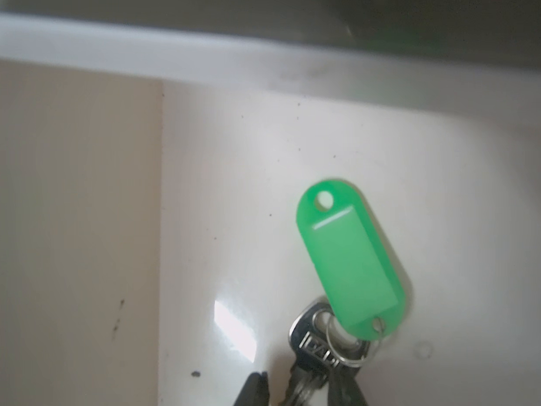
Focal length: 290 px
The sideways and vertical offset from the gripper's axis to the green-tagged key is 1.7 centimeters right and 4.1 centimeters up.
